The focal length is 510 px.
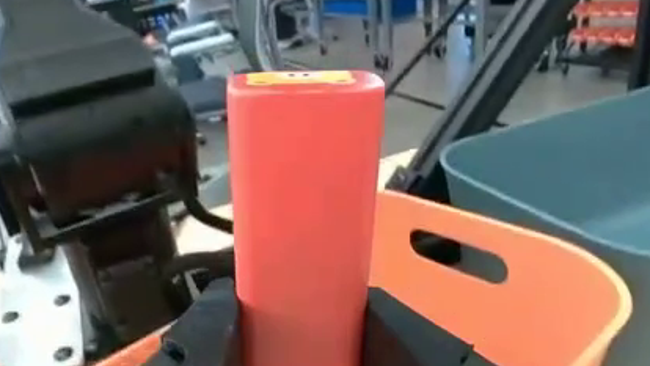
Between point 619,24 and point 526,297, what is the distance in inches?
141.14

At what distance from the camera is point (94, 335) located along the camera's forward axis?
0.246m

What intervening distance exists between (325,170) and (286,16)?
16.272 ft

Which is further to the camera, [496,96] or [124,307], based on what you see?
[496,96]

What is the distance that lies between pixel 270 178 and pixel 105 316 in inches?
7.76

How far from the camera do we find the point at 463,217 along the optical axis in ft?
0.694

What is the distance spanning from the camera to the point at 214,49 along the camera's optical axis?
213.2 cm

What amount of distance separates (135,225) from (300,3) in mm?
4826

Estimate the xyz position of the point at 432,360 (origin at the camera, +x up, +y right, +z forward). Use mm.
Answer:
(-25, 15, 72)

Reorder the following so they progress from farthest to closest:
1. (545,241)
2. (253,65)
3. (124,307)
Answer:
1. (253,65)
2. (124,307)
3. (545,241)

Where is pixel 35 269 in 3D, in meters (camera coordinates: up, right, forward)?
(-0.057, -0.194, 0.316)

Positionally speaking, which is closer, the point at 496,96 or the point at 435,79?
the point at 496,96

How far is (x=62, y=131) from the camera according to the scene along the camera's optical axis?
0.196m

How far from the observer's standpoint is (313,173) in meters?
0.085

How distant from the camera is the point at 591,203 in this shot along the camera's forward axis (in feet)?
1.077

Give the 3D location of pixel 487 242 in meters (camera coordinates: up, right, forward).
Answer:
(-0.024, 0.062, 0.205)

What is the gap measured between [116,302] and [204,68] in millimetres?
2062

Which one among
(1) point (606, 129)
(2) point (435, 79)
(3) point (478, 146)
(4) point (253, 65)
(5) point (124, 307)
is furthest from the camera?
(2) point (435, 79)

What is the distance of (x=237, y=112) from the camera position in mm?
81

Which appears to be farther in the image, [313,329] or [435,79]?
[435,79]

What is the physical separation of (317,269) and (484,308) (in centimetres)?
14.3

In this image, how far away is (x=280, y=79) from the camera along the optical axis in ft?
0.275

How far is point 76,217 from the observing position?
216mm
